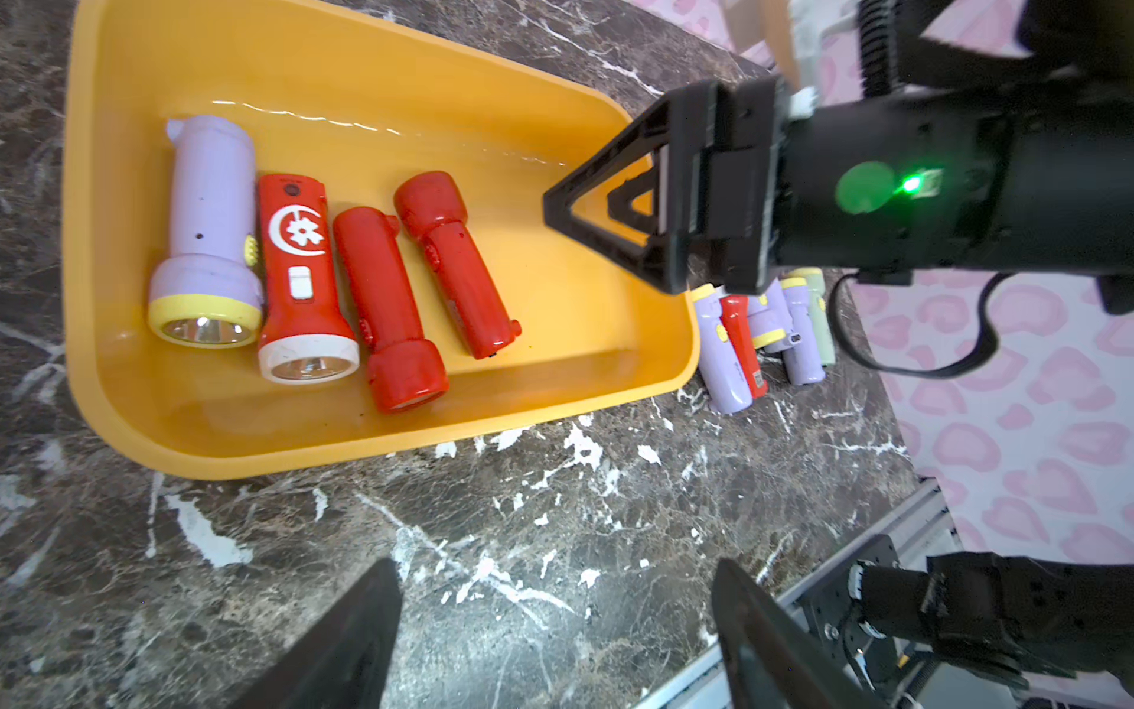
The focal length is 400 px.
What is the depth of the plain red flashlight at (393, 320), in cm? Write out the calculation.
Actual size: about 12.1 cm
Edge pixels: (365, 207), (415, 405)
Size in the image = sqrt((415 - 365)^2 + (405 - 207)^2) = 204 px
Distance = focal length * actual size / size in the image = 400 * 12.1 / 204 = 23.7 cm
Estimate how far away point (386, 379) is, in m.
0.227
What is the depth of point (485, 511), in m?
0.273
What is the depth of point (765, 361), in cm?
47.9
